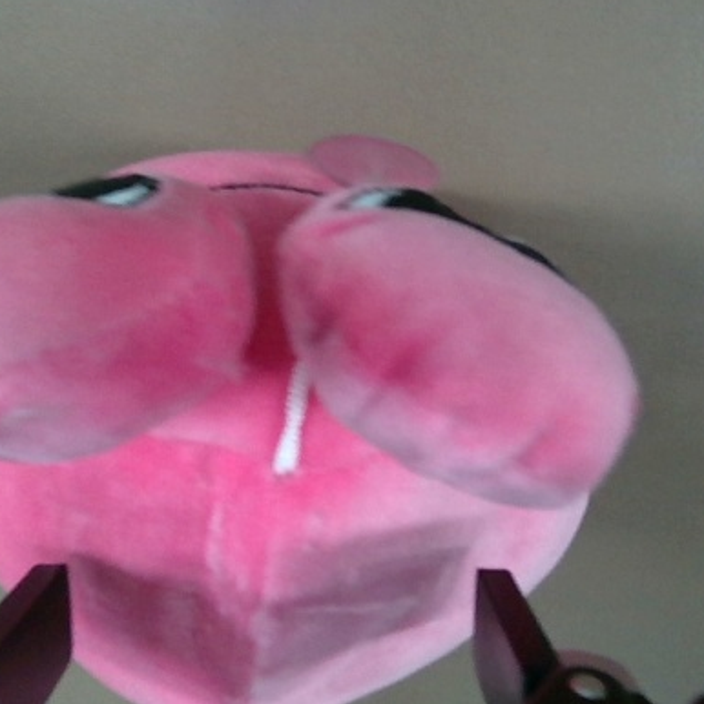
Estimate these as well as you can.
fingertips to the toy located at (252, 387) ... 5.4 centimetres
